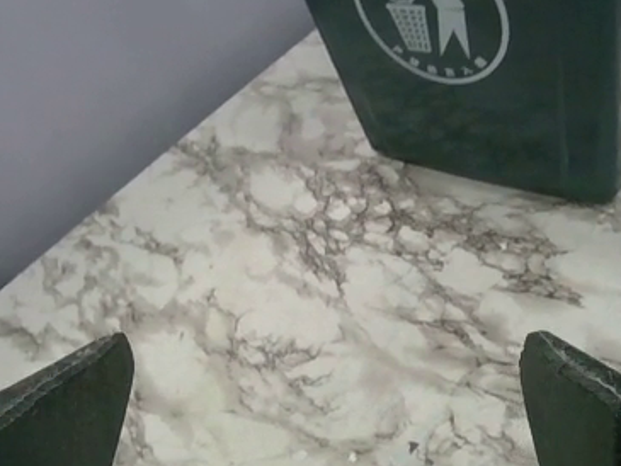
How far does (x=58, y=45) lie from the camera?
769 mm

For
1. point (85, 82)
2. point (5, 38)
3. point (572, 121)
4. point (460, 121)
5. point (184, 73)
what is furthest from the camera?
point (184, 73)

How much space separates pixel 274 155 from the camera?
772 mm

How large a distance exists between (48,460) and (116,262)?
64.7 centimetres

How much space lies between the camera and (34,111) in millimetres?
777

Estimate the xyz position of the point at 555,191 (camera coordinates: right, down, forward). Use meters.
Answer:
(0.214, -0.036, 0.573)

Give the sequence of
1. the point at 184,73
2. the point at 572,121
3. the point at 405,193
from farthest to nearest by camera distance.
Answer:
1. the point at 184,73
2. the point at 405,193
3. the point at 572,121

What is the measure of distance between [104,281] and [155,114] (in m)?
0.26

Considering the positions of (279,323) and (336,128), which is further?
(336,128)

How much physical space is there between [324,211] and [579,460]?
22.56 inches

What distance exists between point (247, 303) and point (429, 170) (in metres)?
0.22

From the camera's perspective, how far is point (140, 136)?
2.866ft

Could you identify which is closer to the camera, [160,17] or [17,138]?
[17,138]

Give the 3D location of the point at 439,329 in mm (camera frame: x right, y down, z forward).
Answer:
(105, 78, 533)

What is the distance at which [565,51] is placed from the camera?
454 millimetres

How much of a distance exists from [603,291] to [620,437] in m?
0.45

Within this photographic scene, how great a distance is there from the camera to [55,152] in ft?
2.65

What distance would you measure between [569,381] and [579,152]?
0.45m

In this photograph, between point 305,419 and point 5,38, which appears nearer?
point 305,419

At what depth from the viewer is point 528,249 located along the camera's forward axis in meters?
0.56

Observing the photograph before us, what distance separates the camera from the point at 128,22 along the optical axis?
813 millimetres

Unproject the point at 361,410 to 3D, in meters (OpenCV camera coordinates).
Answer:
(0.039, 0.136, 0.505)

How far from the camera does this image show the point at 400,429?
19.03 inches
